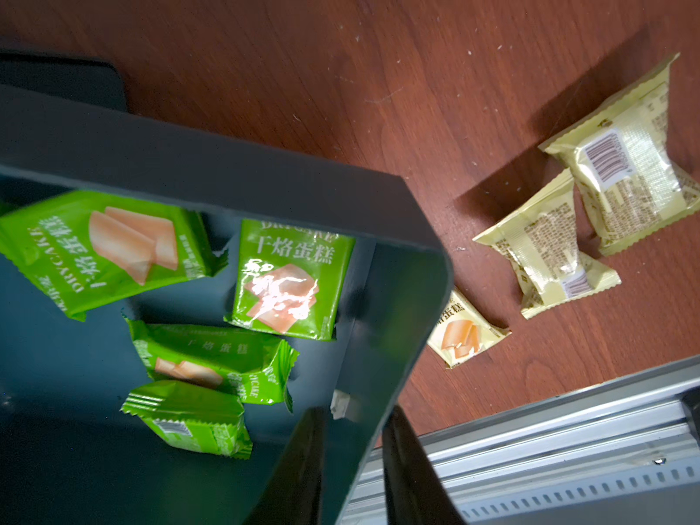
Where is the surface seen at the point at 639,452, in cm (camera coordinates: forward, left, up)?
(25.4, -25.7, -15.6)

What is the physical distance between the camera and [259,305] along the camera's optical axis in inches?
5.23

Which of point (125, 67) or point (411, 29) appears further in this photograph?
point (125, 67)

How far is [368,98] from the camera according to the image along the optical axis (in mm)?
159

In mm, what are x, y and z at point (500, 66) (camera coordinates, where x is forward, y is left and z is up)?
(145, -76, 92)

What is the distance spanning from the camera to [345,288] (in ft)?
0.462

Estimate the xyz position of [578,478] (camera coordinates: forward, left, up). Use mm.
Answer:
(281, -222, -196)

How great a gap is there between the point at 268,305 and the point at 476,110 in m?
0.142

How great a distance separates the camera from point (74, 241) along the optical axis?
11.4 centimetres

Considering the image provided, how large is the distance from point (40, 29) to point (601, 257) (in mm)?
348

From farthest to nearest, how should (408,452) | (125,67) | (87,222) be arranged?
(125,67) → (87,222) → (408,452)

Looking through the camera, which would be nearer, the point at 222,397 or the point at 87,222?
the point at 87,222

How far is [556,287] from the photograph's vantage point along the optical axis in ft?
0.539

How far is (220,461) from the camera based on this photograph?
0.191 meters

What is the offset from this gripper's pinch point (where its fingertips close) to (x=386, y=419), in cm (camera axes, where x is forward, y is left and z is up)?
(-1.1, -0.7, 0.8)

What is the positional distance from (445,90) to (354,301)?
11.3 cm

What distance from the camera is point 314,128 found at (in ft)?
0.555

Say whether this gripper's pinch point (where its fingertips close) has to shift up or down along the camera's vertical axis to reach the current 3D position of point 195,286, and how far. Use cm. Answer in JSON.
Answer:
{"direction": "up", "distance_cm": 3.9}

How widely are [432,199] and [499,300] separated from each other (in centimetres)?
8.8

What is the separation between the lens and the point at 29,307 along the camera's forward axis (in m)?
0.157

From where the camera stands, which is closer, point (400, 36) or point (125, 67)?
point (400, 36)

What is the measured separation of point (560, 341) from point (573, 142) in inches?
5.66

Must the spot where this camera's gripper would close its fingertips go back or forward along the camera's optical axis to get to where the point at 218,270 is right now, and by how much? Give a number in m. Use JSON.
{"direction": "forward", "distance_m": 0.036}

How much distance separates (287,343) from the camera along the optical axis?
0.157 m

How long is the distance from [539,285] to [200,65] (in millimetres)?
219

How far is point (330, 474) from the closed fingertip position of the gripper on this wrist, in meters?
0.056

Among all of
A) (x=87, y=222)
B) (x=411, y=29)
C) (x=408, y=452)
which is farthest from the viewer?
(x=411, y=29)
